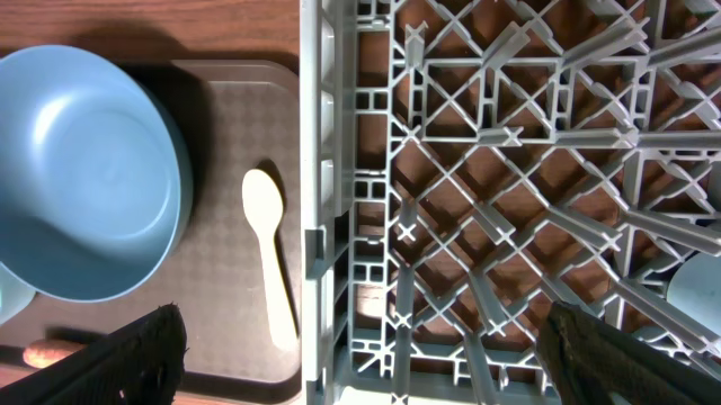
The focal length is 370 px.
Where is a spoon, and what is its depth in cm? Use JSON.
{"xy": [261, 195], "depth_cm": 29.9}
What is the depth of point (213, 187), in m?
0.32
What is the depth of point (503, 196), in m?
0.28
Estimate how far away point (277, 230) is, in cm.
31.2
